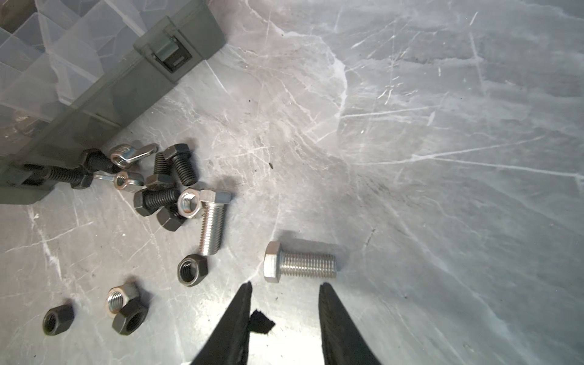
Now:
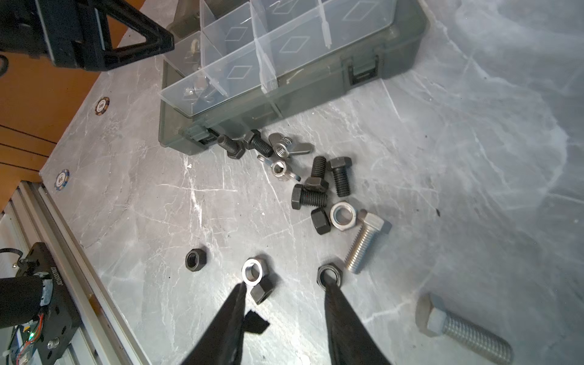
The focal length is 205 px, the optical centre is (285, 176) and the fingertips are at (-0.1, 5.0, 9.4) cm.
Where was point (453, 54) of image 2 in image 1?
[256, 21]
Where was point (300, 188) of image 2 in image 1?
[142, 192]
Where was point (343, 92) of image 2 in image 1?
[170, 82]
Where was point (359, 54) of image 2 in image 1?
[152, 39]
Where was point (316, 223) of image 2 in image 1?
[162, 222]
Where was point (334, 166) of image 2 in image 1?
[168, 156]
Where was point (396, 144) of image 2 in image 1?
[228, 116]
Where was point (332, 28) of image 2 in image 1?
[137, 20]
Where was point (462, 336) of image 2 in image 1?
[296, 268]
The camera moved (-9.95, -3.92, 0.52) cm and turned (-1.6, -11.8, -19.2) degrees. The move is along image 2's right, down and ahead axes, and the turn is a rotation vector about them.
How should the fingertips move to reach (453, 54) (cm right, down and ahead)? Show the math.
In image 1: (256, 21)
Lens distortion: small
Without the rotation = (256, 21) rotated by (1.6, 11.8, 19.2) degrees = (353, 15)
Disparity in x = 353 - 453 = -100 px
Pixels from centre = 353 - 285 = 68 px
Depth = (focal length * move right - pixels from centre * move ahead) / disparity = (205 * (-9.95) - 68 * 0.52) / (-100) = (-2039.75 - 35.36) / (-100) = -2075.11 / (-100) = 20.8 cm
Right of the camera: about 17.1 cm
Down from the camera: about -11.6 cm
Offset = (right, down, depth) - fingertips = (17.1, -11.6, 20.8) - (-0.1, 5.0, 9.4) = (17.2, -16.6, 11.4) cm
Would the fingertips close on that exact spot? no
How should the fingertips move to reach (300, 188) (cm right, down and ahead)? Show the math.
In image 1: (142, 192)
Lens distortion: small
Without the rotation = (142, 192) rotated by (1.6, 11.8, 19.2) degrees = (200, 149)
Disparity in x = 200 - 300 = -100 px
Pixels from centre = 200 - 285 = -85 px
Depth = (focal length * move right - pixels from centre * move ahead) / disparity = (205 * (-9.95) - (-85) * 0.52) / (-100) = (-2039.75 - (-44.2)) / (-100) = -1995.55 / (-100) = 20.0 cm
Right of the camera: about 1.4 cm
Down from the camera: about 1.0 cm
Offset = (right, down, depth) - fingertips = (1.4, 1.0, 20.0) - (-0.1, 5.0, 9.4) = (1.5, -4.0, 10.6) cm
Would the fingertips close on that exact spot? no
